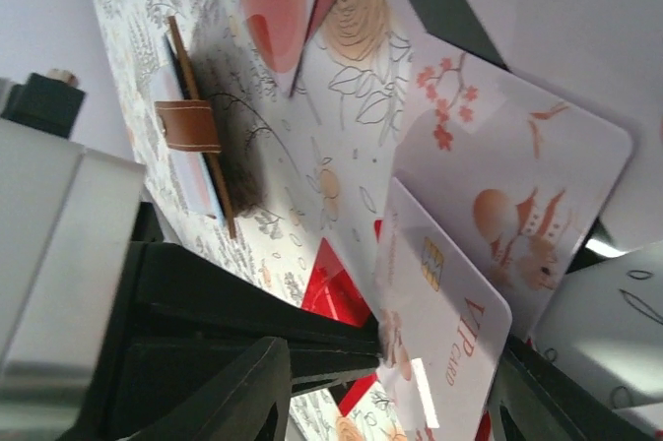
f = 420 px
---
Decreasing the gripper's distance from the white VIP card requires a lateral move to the right.
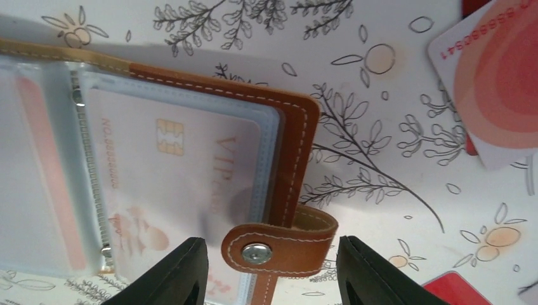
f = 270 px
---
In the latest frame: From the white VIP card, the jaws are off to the right as seen in the photo.
